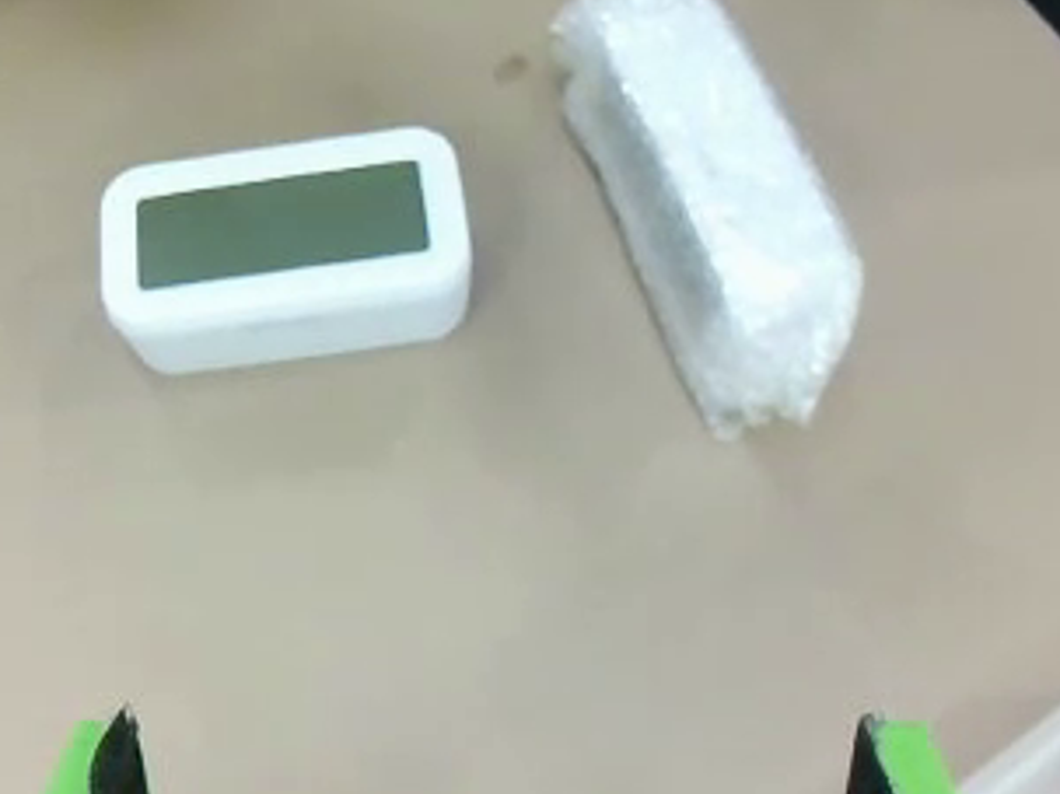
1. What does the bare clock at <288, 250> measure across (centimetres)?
7.1 cm.
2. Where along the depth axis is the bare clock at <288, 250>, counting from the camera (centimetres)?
41.8 cm.
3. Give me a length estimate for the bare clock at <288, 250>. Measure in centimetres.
12.4 cm.
